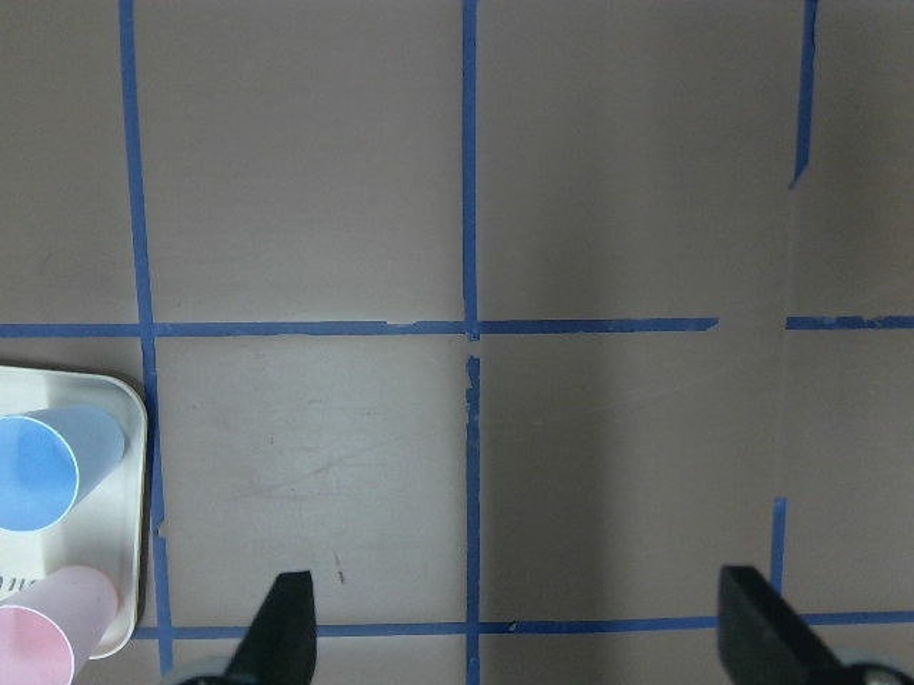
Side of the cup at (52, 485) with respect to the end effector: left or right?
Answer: That's left.
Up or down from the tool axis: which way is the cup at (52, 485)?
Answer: Move the gripper down.
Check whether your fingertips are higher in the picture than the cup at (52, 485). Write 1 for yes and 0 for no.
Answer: 0.
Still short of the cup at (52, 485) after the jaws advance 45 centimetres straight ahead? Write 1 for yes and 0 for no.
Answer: 0
